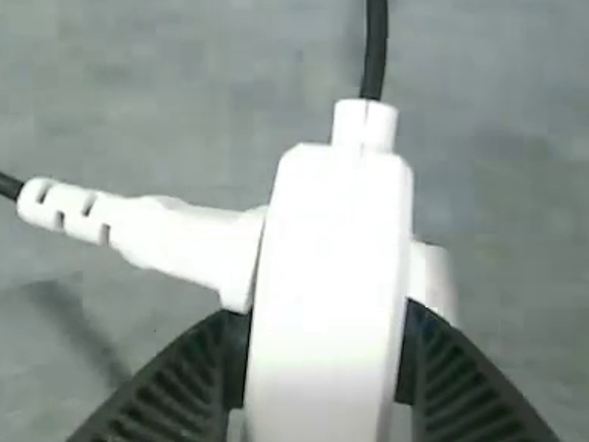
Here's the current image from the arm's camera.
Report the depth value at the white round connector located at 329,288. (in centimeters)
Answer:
11.8 cm.
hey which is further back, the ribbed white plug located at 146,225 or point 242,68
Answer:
Point 242,68.
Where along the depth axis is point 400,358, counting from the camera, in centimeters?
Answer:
12.1 cm.
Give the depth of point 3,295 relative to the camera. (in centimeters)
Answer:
25.7 cm.
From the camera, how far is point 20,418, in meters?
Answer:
0.257 m.
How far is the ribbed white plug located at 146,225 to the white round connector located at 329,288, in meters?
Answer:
0.039 m.
